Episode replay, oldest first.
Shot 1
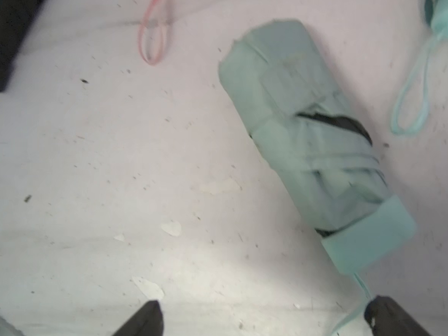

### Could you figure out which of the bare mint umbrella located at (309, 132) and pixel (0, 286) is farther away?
pixel (0, 286)

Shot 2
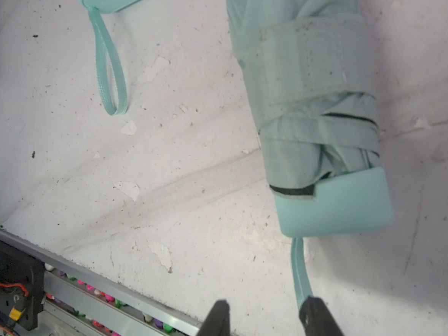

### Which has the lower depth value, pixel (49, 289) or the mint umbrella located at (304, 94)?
the mint umbrella located at (304, 94)

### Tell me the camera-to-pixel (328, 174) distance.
10.4 cm

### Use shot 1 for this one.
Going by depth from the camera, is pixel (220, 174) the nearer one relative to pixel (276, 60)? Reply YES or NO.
NO

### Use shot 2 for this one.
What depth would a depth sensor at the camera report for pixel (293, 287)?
15.2 cm

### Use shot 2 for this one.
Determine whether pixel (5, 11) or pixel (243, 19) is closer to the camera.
pixel (243, 19)

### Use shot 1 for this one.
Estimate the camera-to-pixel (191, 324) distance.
19.5 cm

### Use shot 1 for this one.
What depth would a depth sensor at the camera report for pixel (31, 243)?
25.2 cm

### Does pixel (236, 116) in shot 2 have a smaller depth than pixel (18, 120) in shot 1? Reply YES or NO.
YES

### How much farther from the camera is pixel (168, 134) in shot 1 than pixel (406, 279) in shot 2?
10.8 cm

